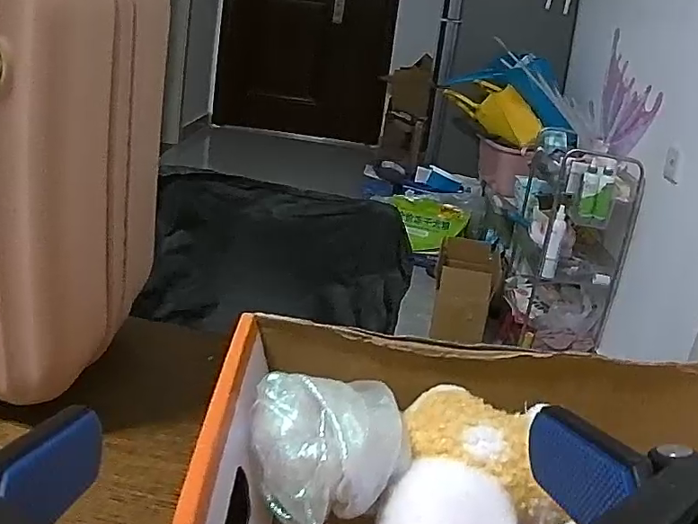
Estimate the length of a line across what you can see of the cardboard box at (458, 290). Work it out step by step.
Actual size ≈ 17.1 cm
Endpoints: (437, 288), (494, 294)
Size in the image = √((494 - 437)² + (294 - 288)²) = 57 px
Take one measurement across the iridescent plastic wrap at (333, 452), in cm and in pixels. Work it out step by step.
Actual size ≈ 5.8 cm
Endpoints: (253, 452), (409, 452)
Size in the image = 409 - 253 = 156 px
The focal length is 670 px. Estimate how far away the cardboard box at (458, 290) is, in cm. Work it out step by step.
Distance from the camera = focal length · actual size / size in the image = 670 · 17.1 / 57 = 201.0 cm
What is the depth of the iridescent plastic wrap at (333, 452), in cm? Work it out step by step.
Distance from the camera = focal length · actual size / size in the image = 670 · 5.8 / 156 = 24.9 cm
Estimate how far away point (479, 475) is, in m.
0.243
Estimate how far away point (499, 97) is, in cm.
237.5
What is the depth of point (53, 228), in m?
0.273
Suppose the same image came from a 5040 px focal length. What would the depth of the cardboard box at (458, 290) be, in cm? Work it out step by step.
Distance from the camera = focal length · actual size / size in the image = 5040 · 17.1 / 57 = 1512.0 cm
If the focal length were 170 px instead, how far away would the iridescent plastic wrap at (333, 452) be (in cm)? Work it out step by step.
Distance from the camera = focal length · actual size / size in the image = 170 · 5.8 / 156 = 6.3 cm
